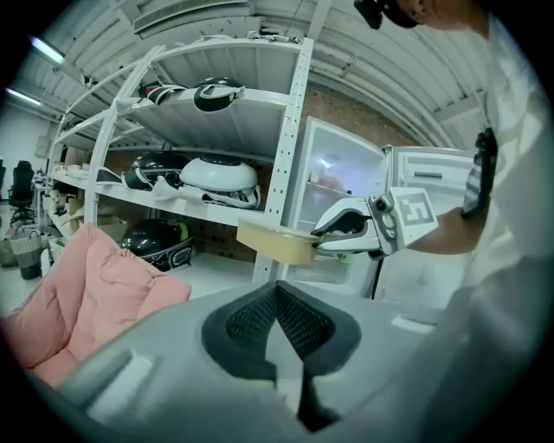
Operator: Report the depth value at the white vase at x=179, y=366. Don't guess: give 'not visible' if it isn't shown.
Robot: not visible
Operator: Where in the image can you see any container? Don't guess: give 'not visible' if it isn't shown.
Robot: x=274, y=243
